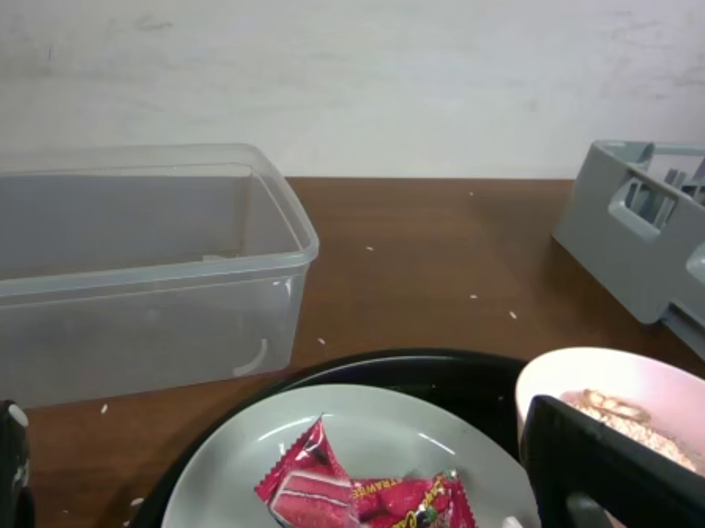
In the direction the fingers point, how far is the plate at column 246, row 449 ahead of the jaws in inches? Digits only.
5.1

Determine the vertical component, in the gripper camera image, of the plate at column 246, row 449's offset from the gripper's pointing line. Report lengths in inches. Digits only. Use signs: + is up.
-5.8

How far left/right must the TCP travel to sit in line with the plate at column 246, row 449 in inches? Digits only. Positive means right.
-0.7

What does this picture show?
A brown tabletop holds a clear plastic container, a grey plastic rack, a pale bowl with something grainy in it, and a light plate with red wrapped items on a black dish or tray, with dark gripper parts at the edges.

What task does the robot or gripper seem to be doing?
It may be picking up or sorting items on the table, though the exact task isn't clear.

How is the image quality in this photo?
Evenly lit but slightly soft

